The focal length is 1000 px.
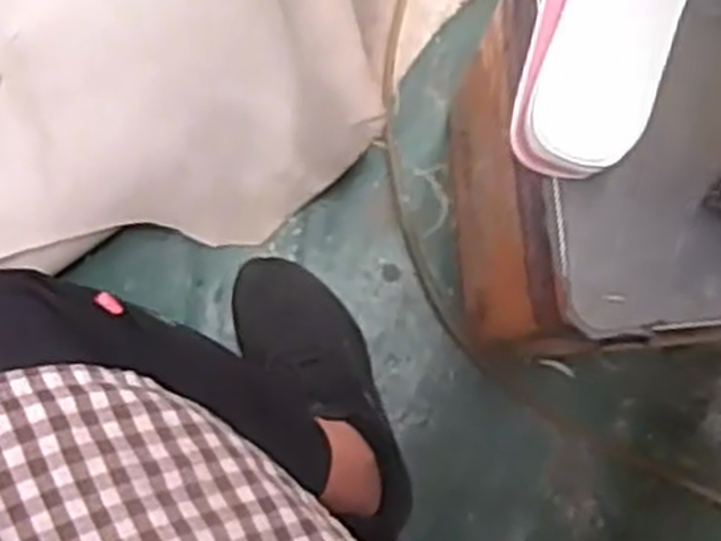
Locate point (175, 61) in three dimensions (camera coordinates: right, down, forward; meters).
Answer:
(-0.146, -0.161, 0.802)

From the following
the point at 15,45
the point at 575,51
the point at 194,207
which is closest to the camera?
the point at 575,51

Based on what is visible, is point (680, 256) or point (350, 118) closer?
point (680, 256)

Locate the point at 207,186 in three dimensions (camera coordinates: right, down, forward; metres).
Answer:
(-0.131, -0.070, 0.857)

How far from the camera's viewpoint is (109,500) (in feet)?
1.356

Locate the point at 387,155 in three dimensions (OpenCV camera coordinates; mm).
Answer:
(21, -97, 908)

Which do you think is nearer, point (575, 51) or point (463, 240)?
point (575, 51)

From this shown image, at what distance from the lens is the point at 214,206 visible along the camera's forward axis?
2.839 ft

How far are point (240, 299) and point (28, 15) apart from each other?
0.918ft

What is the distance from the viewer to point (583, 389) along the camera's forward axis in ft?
2.928

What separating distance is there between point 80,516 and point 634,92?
1.160ft

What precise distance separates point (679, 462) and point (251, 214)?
16.93 inches

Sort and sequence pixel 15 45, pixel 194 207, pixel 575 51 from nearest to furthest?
1. pixel 575 51
2. pixel 15 45
3. pixel 194 207

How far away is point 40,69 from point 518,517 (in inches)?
21.45

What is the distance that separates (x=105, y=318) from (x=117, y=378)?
61mm

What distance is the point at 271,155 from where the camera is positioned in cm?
88.0

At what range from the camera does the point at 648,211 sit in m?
0.573

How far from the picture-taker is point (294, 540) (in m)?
0.445

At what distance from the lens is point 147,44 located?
2.585 ft

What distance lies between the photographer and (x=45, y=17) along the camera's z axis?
0.755 metres

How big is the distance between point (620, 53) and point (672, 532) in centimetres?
49.6

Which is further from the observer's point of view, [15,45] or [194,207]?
[194,207]

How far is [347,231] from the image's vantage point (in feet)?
2.981
